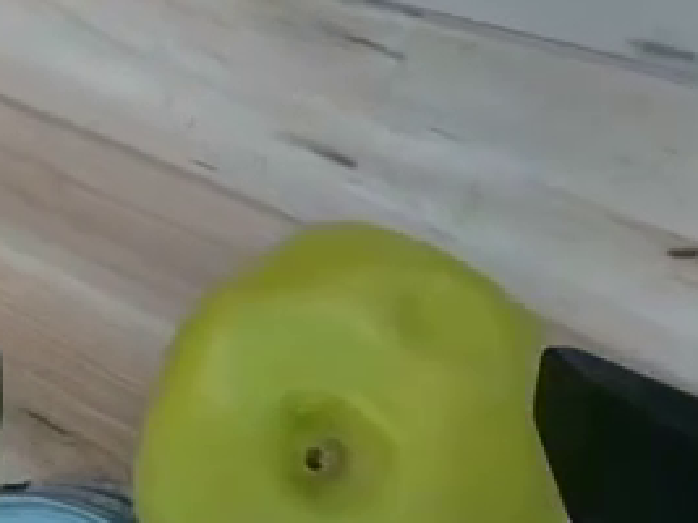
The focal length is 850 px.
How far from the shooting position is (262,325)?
0.128m

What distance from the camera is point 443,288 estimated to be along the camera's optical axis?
0.131 metres

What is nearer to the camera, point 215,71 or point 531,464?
point 531,464

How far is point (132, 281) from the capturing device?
0.194 m

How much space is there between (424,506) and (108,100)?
12.6 cm

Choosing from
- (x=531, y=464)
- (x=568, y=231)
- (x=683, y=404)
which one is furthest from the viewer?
(x=568, y=231)

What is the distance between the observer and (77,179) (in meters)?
0.198

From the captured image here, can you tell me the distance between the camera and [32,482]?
0.625 feet

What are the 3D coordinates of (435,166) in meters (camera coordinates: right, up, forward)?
(0.018, 0.021, 0.191)

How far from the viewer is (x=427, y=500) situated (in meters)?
0.122

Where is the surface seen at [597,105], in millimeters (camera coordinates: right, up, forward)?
(51, 33, 190)

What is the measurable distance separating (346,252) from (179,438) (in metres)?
0.038

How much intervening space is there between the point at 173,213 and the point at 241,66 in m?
0.038

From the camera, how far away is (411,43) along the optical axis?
0.639 ft

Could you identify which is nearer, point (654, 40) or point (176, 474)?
point (176, 474)

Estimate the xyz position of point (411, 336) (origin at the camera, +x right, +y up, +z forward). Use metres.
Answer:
(0.008, -0.011, 0.126)

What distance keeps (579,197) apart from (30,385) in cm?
13.0

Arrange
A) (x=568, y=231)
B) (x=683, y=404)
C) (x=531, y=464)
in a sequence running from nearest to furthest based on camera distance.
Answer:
1. (x=683, y=404)
2. (x=531, y=464)
3. (x=568, y=231)

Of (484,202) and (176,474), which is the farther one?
(484,202)

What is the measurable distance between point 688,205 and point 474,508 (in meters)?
0.093

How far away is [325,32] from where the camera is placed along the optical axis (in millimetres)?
197

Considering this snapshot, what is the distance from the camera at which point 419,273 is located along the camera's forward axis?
132mm

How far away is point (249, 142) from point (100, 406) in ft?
0.230
